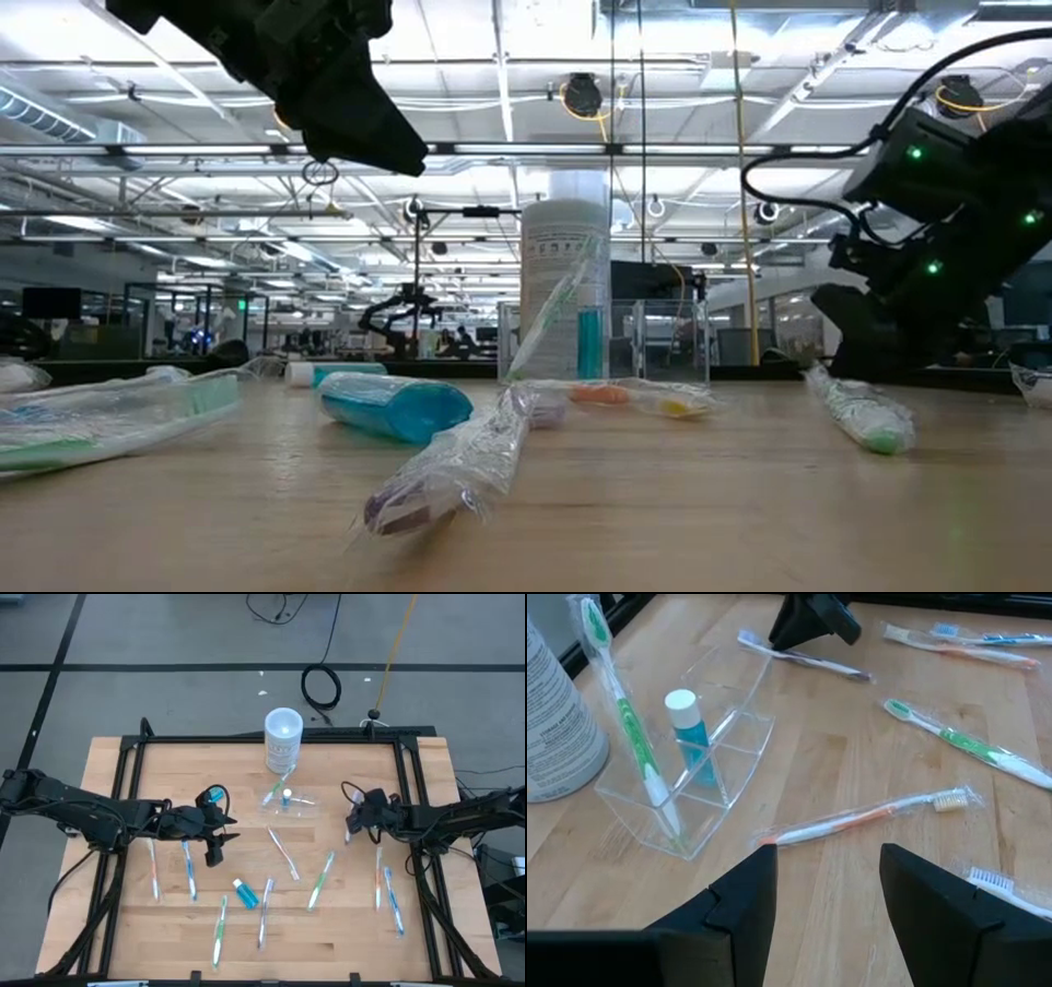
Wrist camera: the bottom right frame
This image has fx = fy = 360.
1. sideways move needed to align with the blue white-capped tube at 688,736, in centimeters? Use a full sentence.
Compared with the fingertips, the blue white-capped tube at 688,736 sits off to the side by 9.2 cm left.
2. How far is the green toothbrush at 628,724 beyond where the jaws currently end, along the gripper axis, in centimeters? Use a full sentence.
In the gripper's forward direction, the gap from the tips to the green toothbrush at 628,724 measures 15.9 cm.
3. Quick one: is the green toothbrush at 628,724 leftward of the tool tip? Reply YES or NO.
YES
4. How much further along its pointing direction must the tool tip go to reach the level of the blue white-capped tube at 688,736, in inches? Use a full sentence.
The gripper's remaining advance to be level with the blue white-capped tube at 688,736 is 6.8 in.
